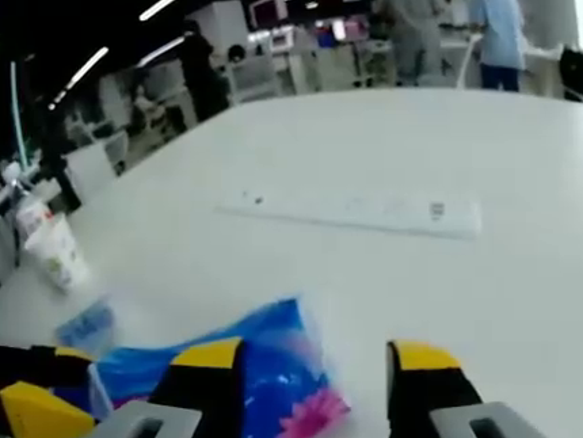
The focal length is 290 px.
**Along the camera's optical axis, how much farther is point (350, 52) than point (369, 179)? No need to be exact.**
by 253 centimeters

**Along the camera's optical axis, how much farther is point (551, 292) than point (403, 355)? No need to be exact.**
by 5 centimeters

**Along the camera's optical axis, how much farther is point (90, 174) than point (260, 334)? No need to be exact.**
by 142 centimeters

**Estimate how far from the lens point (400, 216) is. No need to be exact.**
Maybe 25 centimeters.

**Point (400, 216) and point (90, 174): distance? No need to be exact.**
I'd say 198 centimeters.

